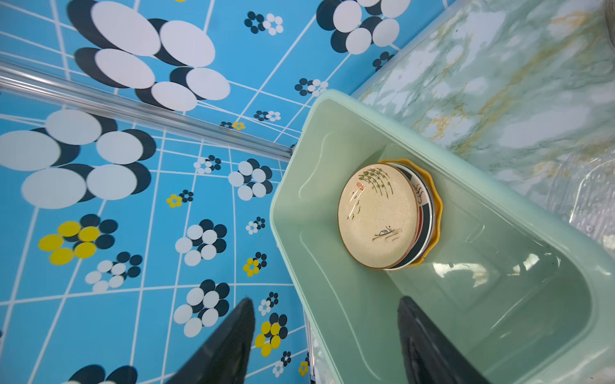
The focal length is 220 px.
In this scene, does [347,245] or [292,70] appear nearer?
[347,245]

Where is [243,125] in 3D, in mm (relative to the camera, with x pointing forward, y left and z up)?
(643, 226, 175)

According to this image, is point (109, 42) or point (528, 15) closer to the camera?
point (528, 15)

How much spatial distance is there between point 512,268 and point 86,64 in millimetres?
801

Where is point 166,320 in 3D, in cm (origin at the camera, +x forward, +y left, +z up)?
(45.3, 32.4, -26.3)

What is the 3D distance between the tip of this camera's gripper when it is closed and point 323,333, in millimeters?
216

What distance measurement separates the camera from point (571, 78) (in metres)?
0.269

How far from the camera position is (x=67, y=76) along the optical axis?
443mm

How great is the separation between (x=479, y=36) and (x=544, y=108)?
158 millimetres

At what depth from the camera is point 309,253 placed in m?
0.380

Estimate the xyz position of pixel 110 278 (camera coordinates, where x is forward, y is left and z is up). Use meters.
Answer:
(0.418, 0.409, -0.165)

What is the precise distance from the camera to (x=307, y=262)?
1.181ft

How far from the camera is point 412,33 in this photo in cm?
45.9

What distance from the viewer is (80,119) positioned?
45.5 cm

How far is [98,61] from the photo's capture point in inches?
16.64

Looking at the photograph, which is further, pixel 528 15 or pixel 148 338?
pixel 148 338

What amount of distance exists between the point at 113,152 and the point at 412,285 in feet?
2.217

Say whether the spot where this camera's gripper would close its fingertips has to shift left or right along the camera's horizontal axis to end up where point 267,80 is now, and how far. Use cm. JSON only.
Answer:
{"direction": "left", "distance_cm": 12.4}

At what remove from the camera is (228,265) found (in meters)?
0.571

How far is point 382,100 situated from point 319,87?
166mm

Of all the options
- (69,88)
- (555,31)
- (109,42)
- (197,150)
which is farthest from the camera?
(197,150)

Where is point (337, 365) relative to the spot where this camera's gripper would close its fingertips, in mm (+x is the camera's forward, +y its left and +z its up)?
(154, -20, -142)

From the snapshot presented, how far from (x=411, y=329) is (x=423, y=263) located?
0.337m

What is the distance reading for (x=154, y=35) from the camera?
395 millimetres

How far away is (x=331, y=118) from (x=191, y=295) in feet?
1.593

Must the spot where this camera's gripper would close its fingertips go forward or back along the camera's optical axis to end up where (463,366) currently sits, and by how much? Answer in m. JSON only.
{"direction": "back", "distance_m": 0.036}

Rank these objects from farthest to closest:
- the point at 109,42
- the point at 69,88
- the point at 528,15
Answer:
the point at 69,88, the point at 109,42, the point at 528,15
